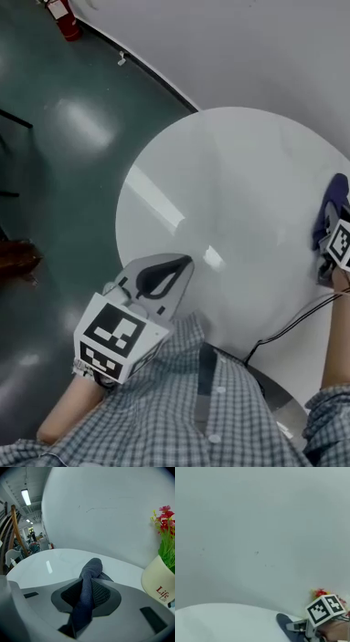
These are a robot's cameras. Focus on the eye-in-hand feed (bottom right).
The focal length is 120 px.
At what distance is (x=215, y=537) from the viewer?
1.805 feet

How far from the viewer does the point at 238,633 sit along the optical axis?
28.8 centimetres

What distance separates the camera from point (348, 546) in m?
0.542

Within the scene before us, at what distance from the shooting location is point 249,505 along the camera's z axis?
21.57 inches

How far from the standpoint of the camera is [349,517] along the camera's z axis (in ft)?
1.778

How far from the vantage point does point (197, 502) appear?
55.2cm

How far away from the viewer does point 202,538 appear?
1.808 feet

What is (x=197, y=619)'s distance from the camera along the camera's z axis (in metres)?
0.281

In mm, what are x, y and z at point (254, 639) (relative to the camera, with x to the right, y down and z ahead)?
(-21, 236, 288)

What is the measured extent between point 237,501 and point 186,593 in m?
0.508

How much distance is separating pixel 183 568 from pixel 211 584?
0.560 ft

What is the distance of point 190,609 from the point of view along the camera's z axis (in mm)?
311

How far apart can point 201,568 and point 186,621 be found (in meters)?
0.327

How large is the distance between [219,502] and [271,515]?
236mm

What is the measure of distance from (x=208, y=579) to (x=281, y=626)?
0.399 metres

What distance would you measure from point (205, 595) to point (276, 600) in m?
0.357

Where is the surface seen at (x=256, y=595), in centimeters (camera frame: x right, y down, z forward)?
(-2.8, 18.8, 54.7)

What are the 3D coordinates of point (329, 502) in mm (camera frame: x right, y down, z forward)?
(297, -249, 543)
